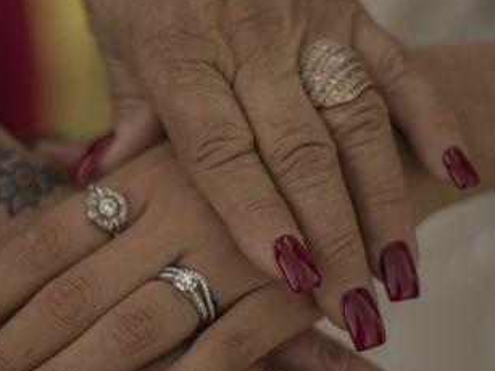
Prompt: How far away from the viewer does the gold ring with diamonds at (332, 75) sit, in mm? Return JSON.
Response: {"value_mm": 447}

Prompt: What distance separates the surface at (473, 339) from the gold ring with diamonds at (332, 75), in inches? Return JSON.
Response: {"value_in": 8.1}

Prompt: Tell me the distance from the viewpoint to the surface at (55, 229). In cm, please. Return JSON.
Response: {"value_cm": 44.9}

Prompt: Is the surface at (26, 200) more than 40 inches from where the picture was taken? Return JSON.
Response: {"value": false}

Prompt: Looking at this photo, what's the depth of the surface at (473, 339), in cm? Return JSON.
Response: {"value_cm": 62.0}

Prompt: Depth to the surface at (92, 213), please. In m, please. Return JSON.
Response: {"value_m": 0.453}

